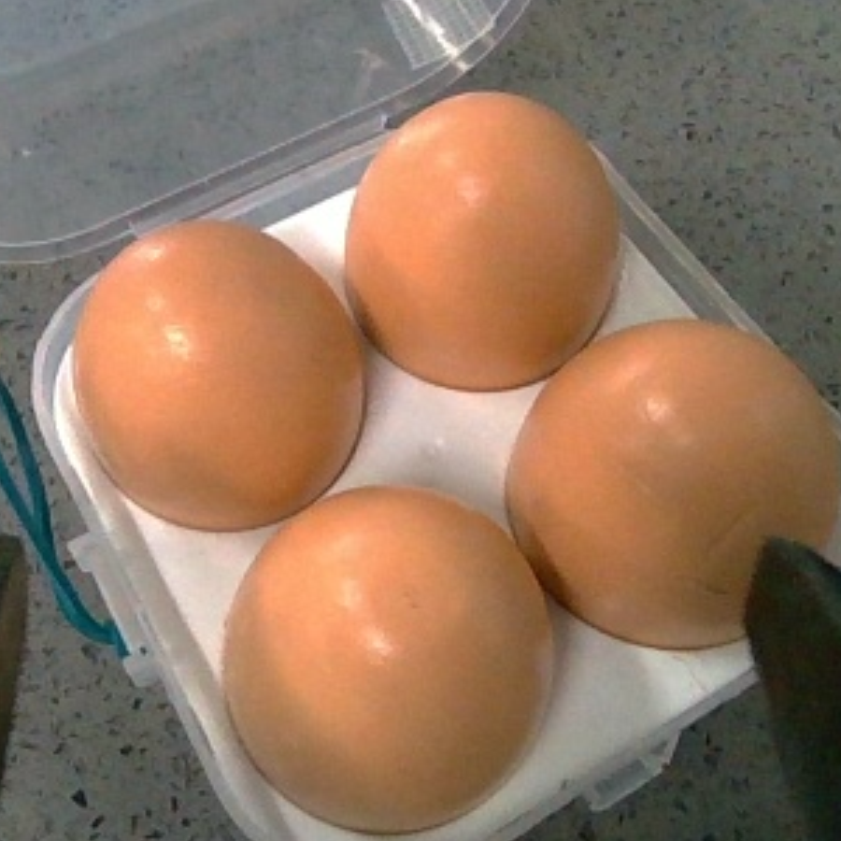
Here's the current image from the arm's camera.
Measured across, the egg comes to 1.6 inches.
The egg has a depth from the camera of 5.0 inches.
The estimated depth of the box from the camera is 5.6 inches.
